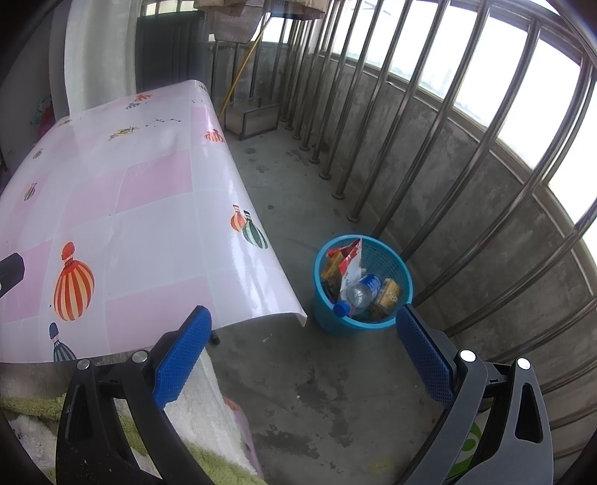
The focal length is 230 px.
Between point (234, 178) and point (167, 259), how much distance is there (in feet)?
0.41

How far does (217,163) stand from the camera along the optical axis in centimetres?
25.1

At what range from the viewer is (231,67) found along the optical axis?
116.7 cm

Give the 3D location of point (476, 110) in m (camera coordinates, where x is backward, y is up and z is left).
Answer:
(-0.390, 0.351, -0.451)

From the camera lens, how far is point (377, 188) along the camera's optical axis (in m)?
0.86

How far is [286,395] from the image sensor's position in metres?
0.46

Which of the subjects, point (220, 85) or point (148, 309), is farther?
point (220, 85)

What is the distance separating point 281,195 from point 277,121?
69.4 centimetres

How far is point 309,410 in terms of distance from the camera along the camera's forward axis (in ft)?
1.46

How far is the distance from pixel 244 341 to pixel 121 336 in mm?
452

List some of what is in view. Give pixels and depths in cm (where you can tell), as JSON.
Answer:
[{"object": "bare concrete floor", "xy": [306, 391], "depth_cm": 47.6}, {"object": "yellow packet", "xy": [387, 294], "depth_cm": 49.0}, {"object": "clear plastic bottle", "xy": [358, 294]}, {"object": "red-and-white snack wrapper", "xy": [348, 257], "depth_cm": 43.1}, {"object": "blue mesh bin", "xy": [336, 321]}]

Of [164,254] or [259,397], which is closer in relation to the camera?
[164,254]

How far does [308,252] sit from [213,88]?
1.37m

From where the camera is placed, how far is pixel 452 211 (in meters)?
0.59

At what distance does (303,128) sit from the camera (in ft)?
4.07

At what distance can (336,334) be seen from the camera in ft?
1.81

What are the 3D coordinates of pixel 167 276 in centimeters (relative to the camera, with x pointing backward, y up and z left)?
(-15.2, -2.4, 10.4)

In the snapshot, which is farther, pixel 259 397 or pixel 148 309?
pixel 259 397
